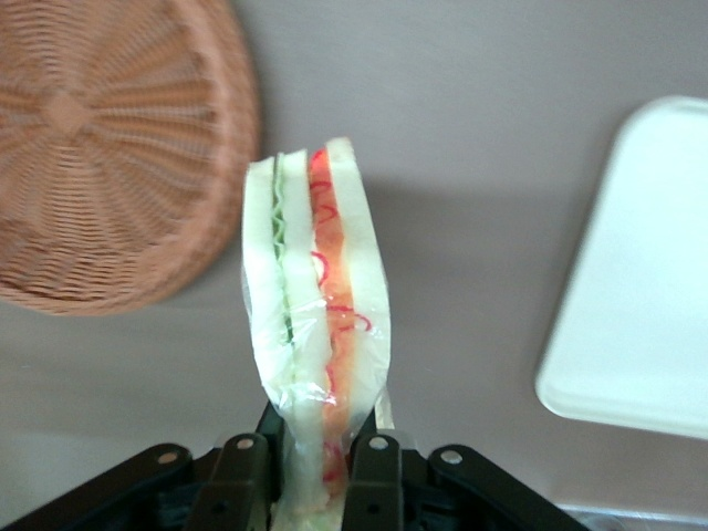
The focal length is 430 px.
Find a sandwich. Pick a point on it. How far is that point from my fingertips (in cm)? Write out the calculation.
Where the fingertips would meet: at (325, 408), depth ≈ 16.3 cm
Sandwich: at (314, 333), depth ≈ 13.8 cm
Ahead = object depth − fingertip depth = 13.8 − 16.3 = -2.5 cm
Right of the fingertips ≈ -0.1 cm
Down from the fingertips ≈ -3.2 cm
Straight-line distance = √(ahead² + right² + down²) = √((-2.5)² + (-0.1)² + (-3.2)²) = 4.1 cm
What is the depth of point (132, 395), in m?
0.420
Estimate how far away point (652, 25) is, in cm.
28.0
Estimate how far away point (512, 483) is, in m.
0.099
